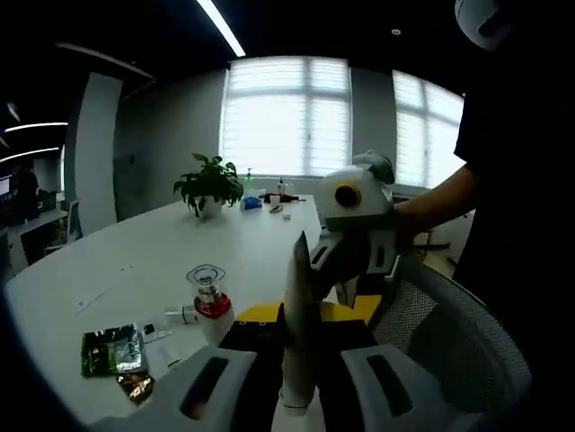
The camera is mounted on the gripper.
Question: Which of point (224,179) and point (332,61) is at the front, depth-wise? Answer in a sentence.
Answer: I'd say point (224,179).

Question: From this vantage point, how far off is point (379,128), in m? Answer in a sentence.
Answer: I'd estimate 2.20 meters.

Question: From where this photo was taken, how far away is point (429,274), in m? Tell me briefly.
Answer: Roughly 0.20 meters.

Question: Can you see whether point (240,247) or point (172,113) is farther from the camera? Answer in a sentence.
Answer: It's point (172,113).

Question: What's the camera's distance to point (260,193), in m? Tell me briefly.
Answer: Roughly 1.71 meters from the viewpoint.

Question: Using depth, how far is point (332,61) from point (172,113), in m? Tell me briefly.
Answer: approx 2.56 meters

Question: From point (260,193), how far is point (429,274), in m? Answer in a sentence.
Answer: The distance is about 1.60 meters.

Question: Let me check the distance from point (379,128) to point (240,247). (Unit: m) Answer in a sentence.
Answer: I'd say 2.46 meters.

